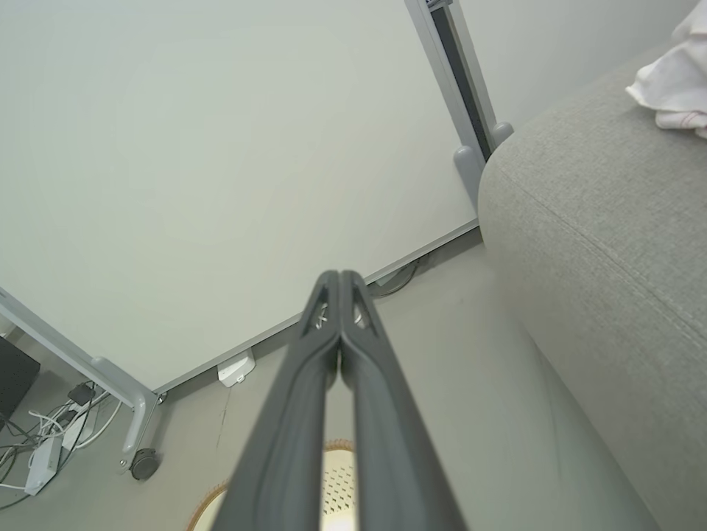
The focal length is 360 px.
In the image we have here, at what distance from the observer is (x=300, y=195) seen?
2.283 feet

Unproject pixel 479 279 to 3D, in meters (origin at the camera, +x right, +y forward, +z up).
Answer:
(0.264, 0.761, -0.030)

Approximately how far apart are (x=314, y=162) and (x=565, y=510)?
62.9 cm

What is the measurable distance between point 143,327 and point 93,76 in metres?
0.524

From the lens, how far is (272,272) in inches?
30.71

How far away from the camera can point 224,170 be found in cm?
65.2

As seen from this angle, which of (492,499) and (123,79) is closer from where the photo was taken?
(492,499)

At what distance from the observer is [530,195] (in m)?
0.340

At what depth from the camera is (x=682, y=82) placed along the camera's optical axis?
240mm

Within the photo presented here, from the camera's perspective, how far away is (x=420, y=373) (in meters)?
0.660

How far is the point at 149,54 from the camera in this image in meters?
0.542

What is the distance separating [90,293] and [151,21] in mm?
553

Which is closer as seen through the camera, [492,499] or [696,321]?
[696,321]

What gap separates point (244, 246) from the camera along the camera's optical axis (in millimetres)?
738

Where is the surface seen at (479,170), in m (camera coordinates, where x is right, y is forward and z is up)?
(0.248, 0.716, 0.187)

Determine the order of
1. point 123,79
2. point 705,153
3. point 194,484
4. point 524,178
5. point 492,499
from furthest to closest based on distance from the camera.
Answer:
1. point 194,484
2. point 123,79
3. point 492,499
4. point 524,178
5. point 705,153

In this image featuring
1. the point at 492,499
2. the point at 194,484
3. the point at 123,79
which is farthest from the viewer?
the point at 194,484

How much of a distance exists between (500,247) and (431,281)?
42.7 centimetres

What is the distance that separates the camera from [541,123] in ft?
1.299

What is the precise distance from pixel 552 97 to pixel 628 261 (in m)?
0.568

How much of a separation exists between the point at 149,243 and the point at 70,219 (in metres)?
0.147

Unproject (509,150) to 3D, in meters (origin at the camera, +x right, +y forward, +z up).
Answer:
(0.175, 0.407, 0.129)

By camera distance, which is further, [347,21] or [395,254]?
[395,254]
